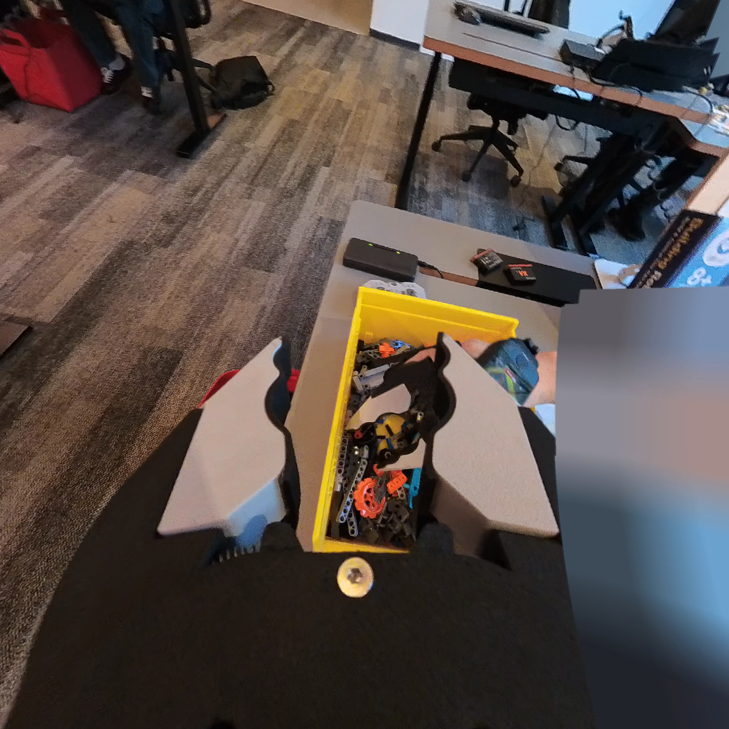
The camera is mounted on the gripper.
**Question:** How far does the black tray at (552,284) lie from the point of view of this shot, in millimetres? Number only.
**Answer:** 610

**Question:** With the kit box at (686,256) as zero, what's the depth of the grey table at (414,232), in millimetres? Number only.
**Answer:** 228

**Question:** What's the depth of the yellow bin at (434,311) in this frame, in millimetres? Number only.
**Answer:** 399

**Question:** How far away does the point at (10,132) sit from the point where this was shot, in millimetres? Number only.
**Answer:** 1643

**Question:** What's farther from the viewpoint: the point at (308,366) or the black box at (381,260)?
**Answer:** black box at (381,260)

